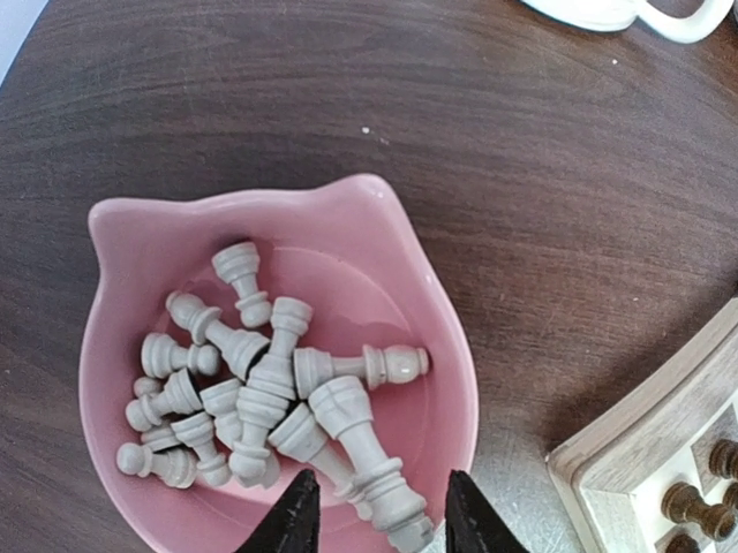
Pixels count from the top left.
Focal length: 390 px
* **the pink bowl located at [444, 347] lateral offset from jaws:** 1.7 centimetres to the right
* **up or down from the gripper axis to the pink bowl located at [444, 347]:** up
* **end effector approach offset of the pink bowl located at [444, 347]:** 3.0 centimetres
